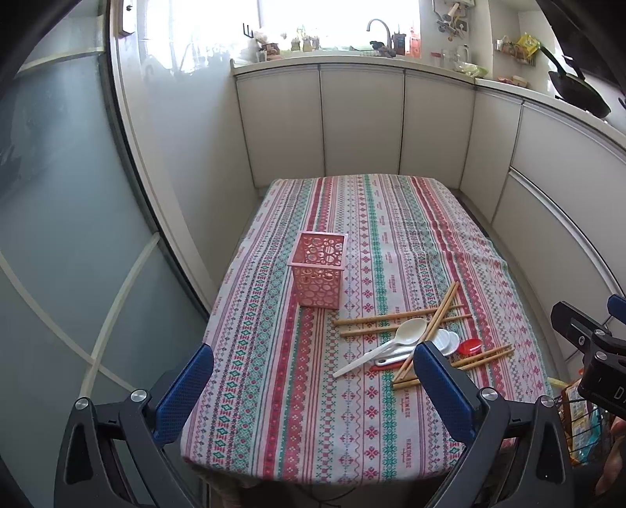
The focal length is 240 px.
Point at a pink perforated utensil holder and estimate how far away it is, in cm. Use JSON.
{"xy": [319, 269], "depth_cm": 32.8}
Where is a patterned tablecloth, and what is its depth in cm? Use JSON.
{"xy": [375, 219], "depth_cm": 57.8}
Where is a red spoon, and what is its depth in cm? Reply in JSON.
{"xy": [469, 347], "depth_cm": 31.2}
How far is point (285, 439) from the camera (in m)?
0.252
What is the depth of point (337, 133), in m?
1.044
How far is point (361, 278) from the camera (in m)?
0.438
